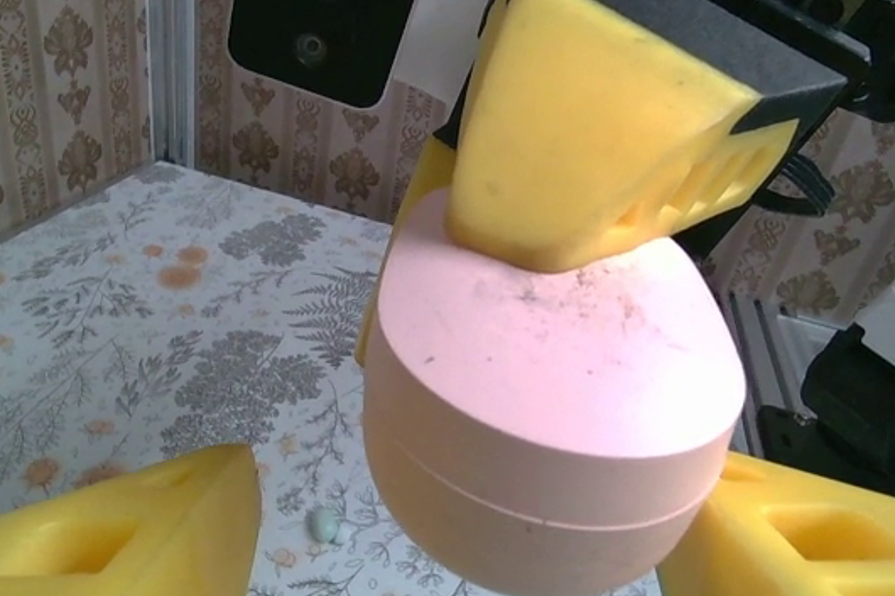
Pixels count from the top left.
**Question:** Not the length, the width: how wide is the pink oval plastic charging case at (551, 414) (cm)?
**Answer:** 3.7 cm

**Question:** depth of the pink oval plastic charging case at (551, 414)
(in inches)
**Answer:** 2.3 in

